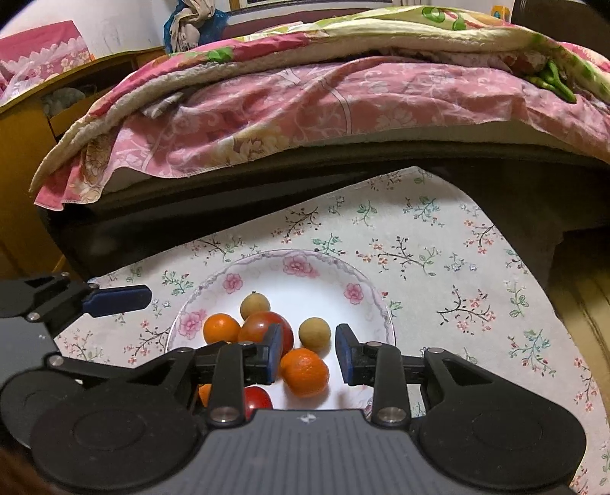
The flowered cloth located at (439, 258) is how far from the camera?
1. 7cm 2. 27cm 3. 13cm 4. 3cm
-> 2.
Please tell me the depth of the white floral plate located at (243, 283) as seen from the camera.
1. 57cm 2. 27cm 3. 12cm 4. 6cm
-> 2.
the depth at the spot at (351, 308)?
1. 8cm 2. 13cm 3. 23cm
-> 3.
